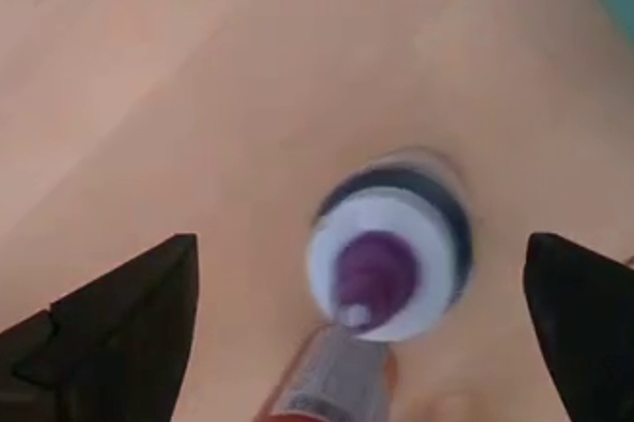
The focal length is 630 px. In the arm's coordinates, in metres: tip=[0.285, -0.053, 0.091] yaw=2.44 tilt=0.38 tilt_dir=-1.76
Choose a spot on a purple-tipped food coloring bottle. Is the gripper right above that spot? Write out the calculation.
Purple-tipped food coloring bottle: pixel (386, 253)
Going straight down, the gripper lands at: (350, 248)
Gap right in the picture ≈ 0.006 m
Gap up in the picture ≈ -0.001 m
Picture right, in the arm's axes = (cos(yaw), sin(yaw)) = (cos(2.44), sin(2.44)) = (-0.764, 0.645)
Picture up, in the arm's axes = (-sin(yaw), cos(yaw)) = (-0.645, -0.764)
Move = gap right × picture right + gap up × picture up = 0.006 × (-0.764, 0.645) + (-0.001) × (-0.645, -0.764) = (-0.004, 0.005) m
Target = tip + move = (0.285, -0.053) + (-0.004, 0.005) = (0.281, -0.048) m
Length of the move = √((-0.004)² + 0.005²) = 0.006 m
Lined up (within 0.02 m)? 0.006 < 0.02, so yes
